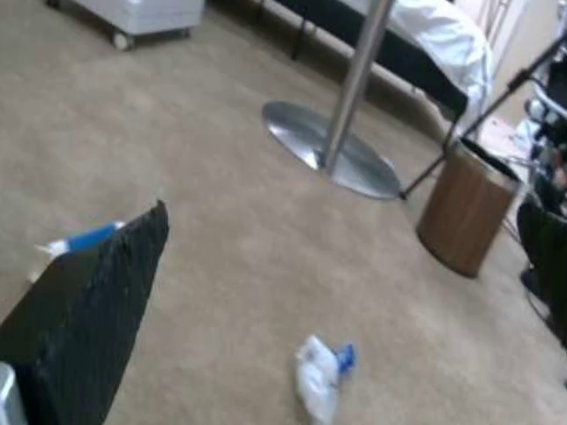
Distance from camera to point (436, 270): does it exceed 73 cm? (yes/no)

Yes.

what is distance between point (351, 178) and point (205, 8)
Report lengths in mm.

1417 mm.

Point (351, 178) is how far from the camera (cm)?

139.4 cm.

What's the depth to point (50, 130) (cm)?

87.7 cm.

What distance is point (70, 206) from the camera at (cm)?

73.6 cm.

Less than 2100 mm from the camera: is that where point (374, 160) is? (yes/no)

Yes.

